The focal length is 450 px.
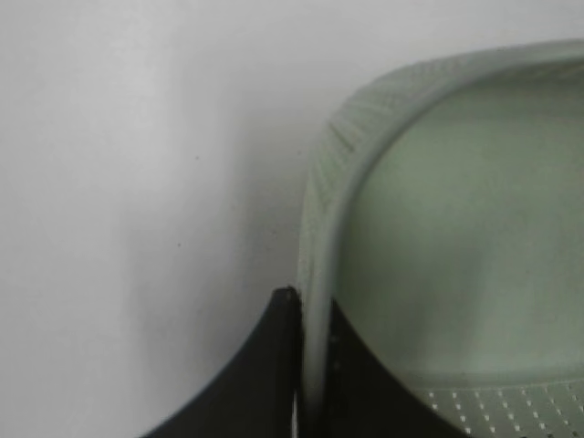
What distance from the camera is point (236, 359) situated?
0.08m

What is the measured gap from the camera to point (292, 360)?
3.59 inches

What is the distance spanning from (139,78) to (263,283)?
103 millimetres

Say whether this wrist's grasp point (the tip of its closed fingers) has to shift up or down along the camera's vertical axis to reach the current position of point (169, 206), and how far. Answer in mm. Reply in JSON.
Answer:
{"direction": "up", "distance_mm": 32}

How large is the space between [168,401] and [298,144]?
13.7 centimetres

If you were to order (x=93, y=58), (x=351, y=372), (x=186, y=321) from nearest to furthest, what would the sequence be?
(x=351, y=372)
(x=93, y=58)
(x=186, y=321)

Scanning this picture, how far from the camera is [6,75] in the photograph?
0.17m

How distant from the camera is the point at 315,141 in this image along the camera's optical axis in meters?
0.20

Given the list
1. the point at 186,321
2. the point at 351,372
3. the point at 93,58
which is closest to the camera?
the point at 351,372

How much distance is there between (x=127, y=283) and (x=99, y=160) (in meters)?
0.06

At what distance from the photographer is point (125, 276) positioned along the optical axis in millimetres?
198

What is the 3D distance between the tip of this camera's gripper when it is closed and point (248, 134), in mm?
99

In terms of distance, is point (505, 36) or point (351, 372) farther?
point (505, 36)

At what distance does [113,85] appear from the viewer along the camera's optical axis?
18.0cm

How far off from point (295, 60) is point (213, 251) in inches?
3.57

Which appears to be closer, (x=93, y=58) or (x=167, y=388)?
(x=93, y=58)

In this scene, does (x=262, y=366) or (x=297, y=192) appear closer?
(x=262, y=366)

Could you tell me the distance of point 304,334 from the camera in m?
0.11

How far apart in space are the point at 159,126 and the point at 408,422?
0.16 m

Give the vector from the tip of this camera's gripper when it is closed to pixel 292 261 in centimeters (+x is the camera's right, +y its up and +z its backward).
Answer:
(-0.3, 0.7, -8.9)

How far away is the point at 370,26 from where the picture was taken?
19.1 centimetres

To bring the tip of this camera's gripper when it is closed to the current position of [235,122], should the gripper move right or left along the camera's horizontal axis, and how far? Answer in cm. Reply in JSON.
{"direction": "left", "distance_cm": 2.7}

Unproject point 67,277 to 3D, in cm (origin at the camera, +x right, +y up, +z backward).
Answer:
(-9.8, -3.1, -19.4)

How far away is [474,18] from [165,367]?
0.690 ft

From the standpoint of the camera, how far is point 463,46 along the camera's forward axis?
198 mm

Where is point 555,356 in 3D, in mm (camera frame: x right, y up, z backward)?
(124, -71, -215)

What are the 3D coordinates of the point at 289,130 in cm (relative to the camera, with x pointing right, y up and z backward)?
(-0.2, 3.3, -19.5)
